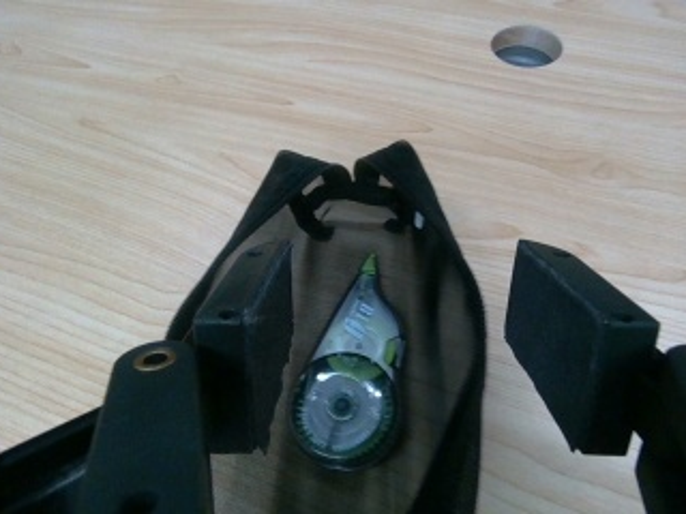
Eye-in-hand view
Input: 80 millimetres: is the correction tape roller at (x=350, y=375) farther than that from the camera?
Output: Yes.
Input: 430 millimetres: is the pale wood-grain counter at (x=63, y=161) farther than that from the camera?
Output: No.
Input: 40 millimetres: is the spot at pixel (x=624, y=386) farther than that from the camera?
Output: Yes.
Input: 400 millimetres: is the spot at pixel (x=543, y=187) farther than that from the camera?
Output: No.
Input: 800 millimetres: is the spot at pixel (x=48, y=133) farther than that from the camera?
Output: No.
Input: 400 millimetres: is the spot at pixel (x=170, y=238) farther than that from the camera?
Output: No.
